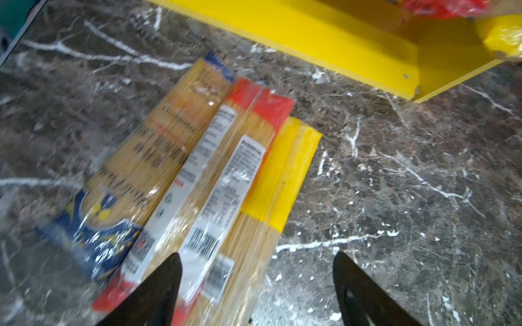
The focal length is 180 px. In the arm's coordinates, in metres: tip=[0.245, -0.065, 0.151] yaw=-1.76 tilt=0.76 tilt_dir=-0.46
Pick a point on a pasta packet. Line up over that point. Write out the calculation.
Pasta packet: pixel (96, 228)
Going straight down, the gripper lands at: (232, 235)
Offset right in the image ≈ -0.127 m
Offset up in the image ≈ 0.009 m
Image right, in the arm's axes = (cos(yaw), sin(yaw)) = (cos(-1.76), sin(-1.76)) = (-0.188, -0.982)
Image up, in the arm's axes = (-sin(yaw), cos(yaw)) = (0.982, -0.188)
Move = offset right × image right + offset up × image up = -0.127 × (-0.188, -0.982) + 0.009 × (0.982, -0.188) = (0.033, 0.123) m
New position = tip + move = (0.245, -0.065) + (0.033, 0.123) = (0.278, 0.058) m
Distance to move = √(0.033² + 0.123²) = 0.127 m
Lined up to begin with (within 0.02 m)? 0.127 ≥ 0.02, so no
